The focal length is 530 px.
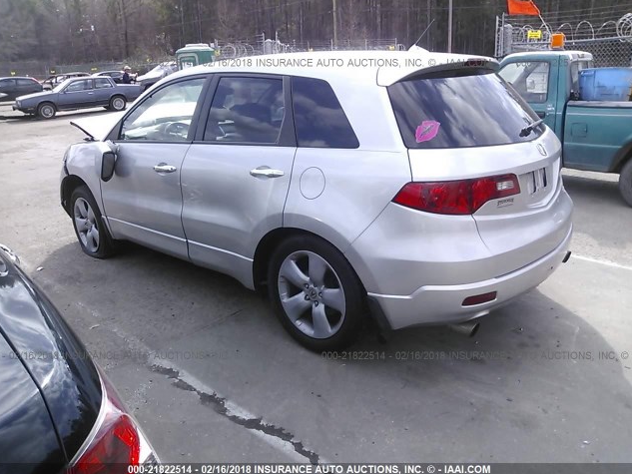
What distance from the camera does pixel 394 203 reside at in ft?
9.35

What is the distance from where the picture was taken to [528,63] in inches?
291

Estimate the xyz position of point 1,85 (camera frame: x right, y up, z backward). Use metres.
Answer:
(-16.40, 7.91, -27.74)

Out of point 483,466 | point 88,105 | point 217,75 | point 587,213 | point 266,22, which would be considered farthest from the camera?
point 266,22

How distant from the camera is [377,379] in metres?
3.21

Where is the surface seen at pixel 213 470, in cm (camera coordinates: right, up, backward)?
(-50, -113, -257)

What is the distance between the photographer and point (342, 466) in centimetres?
256

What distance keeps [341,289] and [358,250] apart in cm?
32

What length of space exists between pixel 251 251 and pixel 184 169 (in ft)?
2.84

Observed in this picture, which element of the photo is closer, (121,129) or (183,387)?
(183,387)

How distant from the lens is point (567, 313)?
3.90 metres

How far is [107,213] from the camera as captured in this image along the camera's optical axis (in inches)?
190

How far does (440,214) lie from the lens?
2.80m

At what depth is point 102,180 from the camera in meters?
4.73

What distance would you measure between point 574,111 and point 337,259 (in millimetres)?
5197

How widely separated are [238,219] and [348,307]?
1.01 m

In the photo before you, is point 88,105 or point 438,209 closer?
point 438,209

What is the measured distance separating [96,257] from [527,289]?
4010 mm

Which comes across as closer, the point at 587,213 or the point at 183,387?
the point at 183,387

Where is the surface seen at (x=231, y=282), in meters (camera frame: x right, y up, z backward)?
(-0.73, -0.40, -4.61)

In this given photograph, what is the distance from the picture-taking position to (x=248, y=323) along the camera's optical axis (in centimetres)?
393

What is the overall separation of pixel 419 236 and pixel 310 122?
1040 millimetres

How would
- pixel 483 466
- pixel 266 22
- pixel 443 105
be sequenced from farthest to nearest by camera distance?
pixel 266 22, pixel 443 105, pixel 483 466
